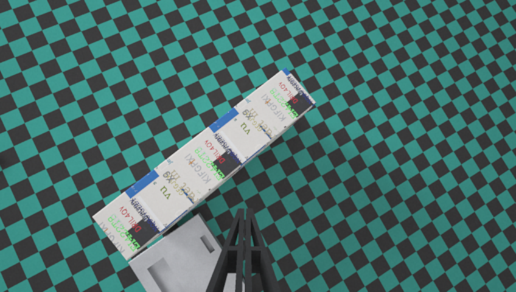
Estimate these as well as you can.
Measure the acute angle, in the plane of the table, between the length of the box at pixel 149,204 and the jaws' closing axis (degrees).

41

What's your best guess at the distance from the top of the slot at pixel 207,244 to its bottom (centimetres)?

0.9

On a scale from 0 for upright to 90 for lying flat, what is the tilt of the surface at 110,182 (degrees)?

90

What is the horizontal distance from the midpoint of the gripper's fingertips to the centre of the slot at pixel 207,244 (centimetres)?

6.3

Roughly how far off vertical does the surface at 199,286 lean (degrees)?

90

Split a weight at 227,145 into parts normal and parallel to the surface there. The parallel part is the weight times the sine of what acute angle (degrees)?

0

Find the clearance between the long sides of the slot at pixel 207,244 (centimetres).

0.6

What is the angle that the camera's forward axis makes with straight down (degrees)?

10

